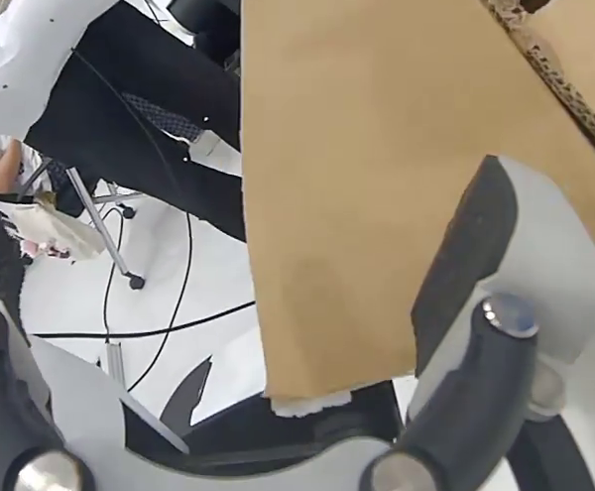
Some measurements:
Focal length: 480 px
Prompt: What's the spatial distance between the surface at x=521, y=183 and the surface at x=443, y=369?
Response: around 36 millimeters

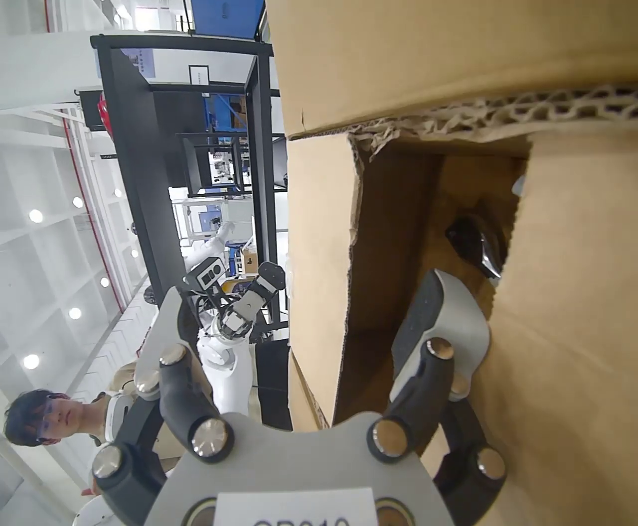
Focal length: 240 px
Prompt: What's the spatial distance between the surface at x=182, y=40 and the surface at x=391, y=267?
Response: around 637 millimeters

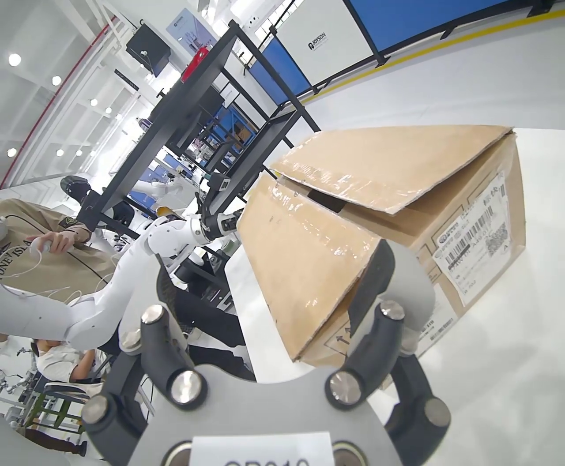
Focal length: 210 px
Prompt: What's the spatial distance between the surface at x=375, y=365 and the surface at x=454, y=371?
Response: around 238 millimeters

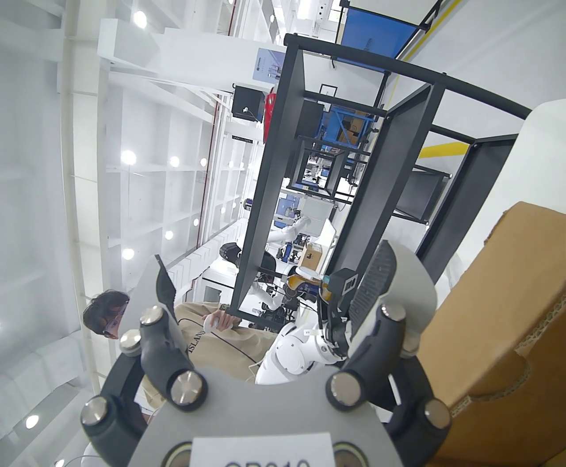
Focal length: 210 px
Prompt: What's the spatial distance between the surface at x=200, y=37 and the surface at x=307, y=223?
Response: around 3725 millimeters

